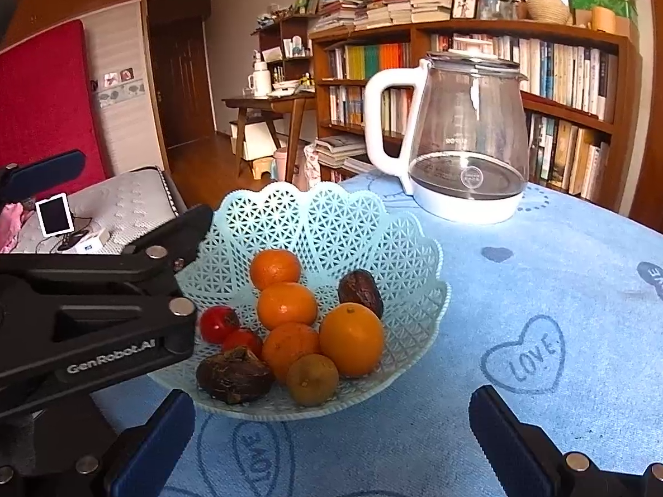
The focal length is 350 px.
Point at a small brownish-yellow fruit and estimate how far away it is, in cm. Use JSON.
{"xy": [313, 379], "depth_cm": 17.1}
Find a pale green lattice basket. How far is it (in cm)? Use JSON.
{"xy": [407, 242], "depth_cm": 25.3}
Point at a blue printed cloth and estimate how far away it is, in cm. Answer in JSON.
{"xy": [586, 398], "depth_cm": 17.6}
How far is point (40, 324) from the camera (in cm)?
6.4
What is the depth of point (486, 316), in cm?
24.4
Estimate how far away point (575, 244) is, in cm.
31.3
